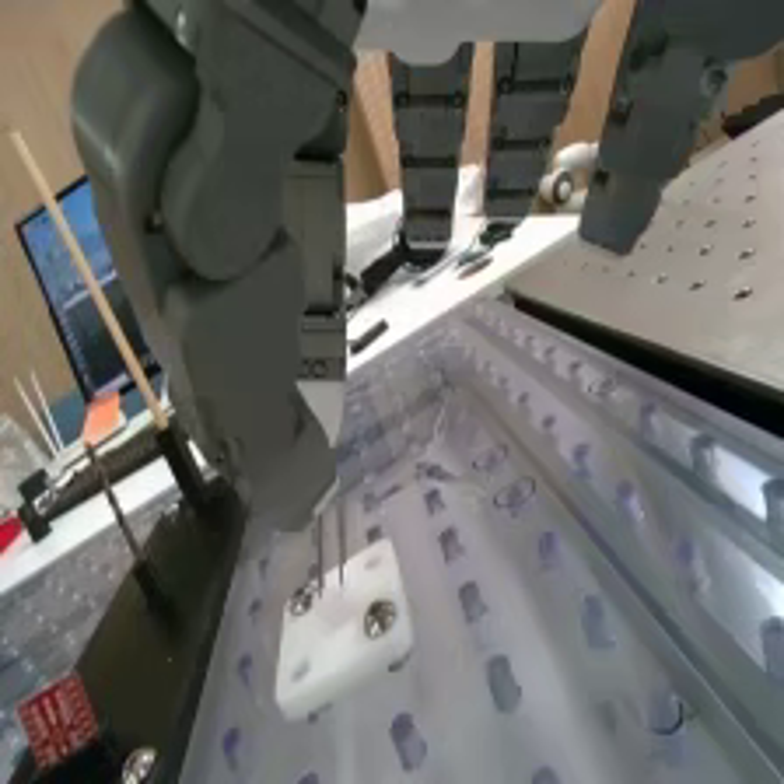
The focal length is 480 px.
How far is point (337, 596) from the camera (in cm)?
15.0
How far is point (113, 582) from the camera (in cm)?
27.9
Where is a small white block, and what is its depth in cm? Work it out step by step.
Location: (344, 628)
Opposite edges: (278, 668), (404, 591)
Apparent size = √((404 - 278)² + (668 - 591)²) = 148 px
Actual size ≈ 4.0 cm
Distance from the camera = focal length × actual size / apparent size = 480 × 4.0 / 148 = 13.0 cm
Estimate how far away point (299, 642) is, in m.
0.14
